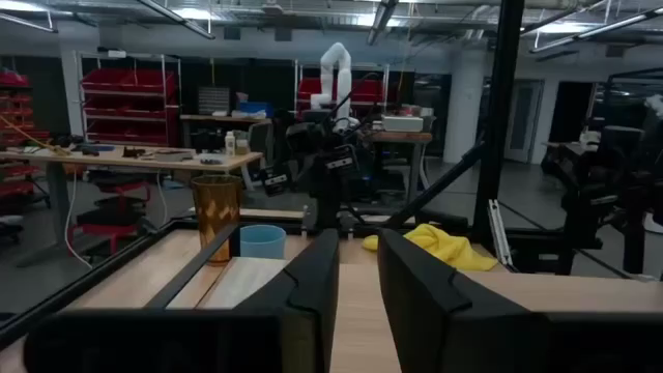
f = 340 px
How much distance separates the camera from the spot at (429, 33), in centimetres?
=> 475
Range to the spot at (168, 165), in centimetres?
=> 202
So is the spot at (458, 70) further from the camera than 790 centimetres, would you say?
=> No.
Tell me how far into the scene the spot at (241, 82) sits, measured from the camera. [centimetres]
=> 461
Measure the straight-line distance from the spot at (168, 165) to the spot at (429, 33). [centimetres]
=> 417
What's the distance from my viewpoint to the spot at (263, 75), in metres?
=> 4.63
